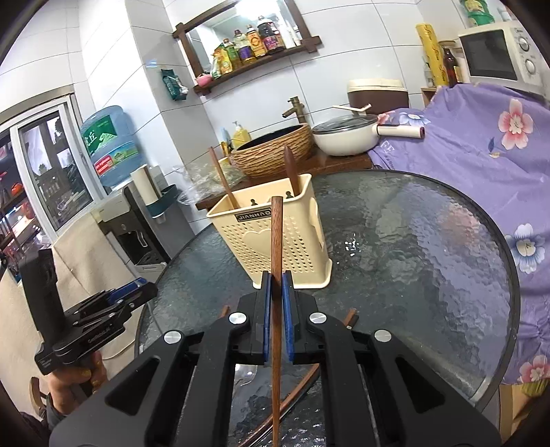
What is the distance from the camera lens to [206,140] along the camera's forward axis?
112.8 centimetres

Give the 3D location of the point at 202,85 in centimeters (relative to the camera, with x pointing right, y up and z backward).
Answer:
(-40.9, 77.7, -97.1)

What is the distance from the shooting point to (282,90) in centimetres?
101.2

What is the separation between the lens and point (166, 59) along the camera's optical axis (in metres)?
0.810

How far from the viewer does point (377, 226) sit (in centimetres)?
37.5

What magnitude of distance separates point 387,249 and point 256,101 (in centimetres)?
109.5

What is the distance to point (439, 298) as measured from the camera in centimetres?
20.1

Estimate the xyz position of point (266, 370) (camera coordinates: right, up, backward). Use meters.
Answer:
(-0.010, -0.186, -0.218)

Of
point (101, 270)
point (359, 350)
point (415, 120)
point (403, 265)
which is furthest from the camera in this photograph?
point (101, 270)

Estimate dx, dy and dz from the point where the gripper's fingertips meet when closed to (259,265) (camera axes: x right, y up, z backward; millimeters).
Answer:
(-25, -31, -193)

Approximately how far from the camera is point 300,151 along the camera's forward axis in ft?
2.750

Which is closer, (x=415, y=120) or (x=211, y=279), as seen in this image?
(x=211, y=279)

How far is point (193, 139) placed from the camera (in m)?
1.023

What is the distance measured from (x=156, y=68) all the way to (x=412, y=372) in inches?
50.02

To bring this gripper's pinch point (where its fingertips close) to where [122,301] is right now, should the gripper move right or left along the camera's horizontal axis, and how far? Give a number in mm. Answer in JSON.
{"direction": "left", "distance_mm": 152}

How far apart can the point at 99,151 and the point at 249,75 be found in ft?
2.916

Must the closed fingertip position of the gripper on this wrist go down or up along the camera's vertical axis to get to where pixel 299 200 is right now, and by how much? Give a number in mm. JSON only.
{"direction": "up", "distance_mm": 60}

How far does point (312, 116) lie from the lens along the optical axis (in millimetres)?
1065

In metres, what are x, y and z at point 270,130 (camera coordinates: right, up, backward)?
(-0.029, 0.532, -1.159)

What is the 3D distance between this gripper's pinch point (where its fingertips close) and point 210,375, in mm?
86

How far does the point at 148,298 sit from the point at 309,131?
0.868 meters

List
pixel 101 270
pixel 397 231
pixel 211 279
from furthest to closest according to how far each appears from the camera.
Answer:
1. pixel 101 270
2. pixel 211 279
3. pixel 397 231

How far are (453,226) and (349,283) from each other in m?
0.229

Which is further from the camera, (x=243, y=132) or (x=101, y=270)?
(x=243, y=132)

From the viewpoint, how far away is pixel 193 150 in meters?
1.011

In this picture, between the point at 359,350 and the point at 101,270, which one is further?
the point at 101,270

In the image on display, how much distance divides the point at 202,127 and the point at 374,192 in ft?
3.401
